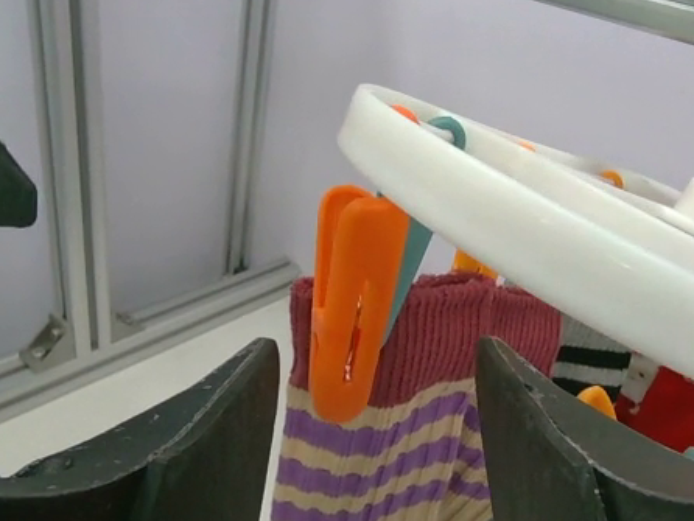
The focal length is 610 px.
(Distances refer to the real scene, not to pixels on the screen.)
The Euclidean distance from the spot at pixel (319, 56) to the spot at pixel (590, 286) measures 70.3 cm.
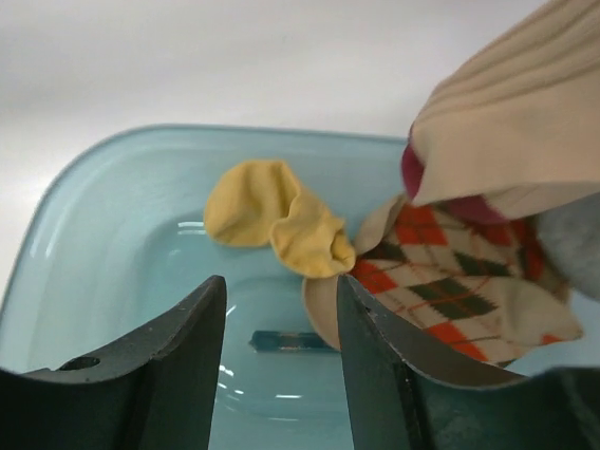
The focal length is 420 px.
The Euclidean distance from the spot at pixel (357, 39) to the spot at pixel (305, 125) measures 10.7 cm.
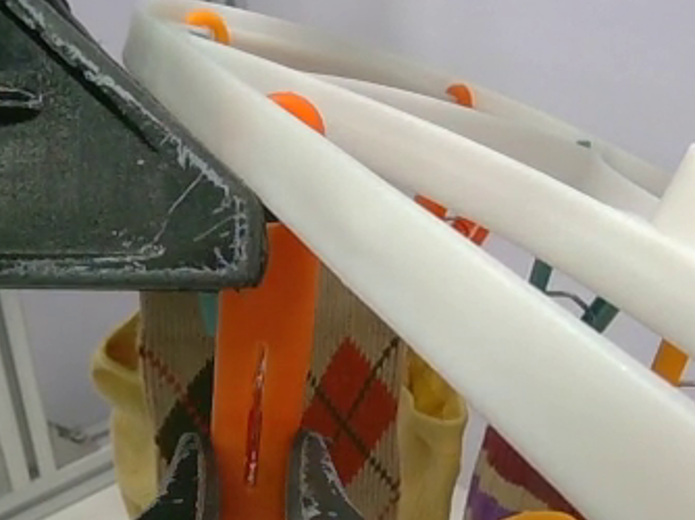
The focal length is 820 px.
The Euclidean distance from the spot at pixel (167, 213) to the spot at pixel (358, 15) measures 56.5 cm.
